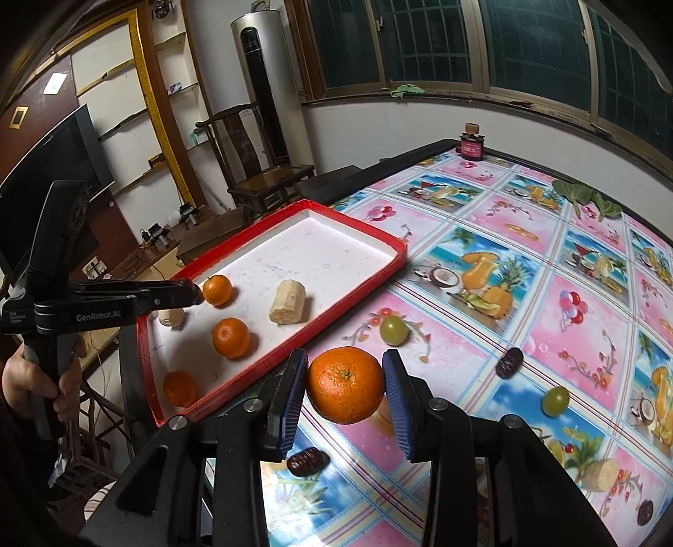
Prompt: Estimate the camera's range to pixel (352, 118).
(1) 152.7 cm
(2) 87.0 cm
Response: 1

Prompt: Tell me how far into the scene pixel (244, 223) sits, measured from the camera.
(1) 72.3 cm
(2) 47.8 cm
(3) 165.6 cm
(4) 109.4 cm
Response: 4

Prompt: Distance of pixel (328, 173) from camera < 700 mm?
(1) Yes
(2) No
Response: 2

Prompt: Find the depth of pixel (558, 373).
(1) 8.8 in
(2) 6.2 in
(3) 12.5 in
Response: 2

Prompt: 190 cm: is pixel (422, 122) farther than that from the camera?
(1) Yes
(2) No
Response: 2

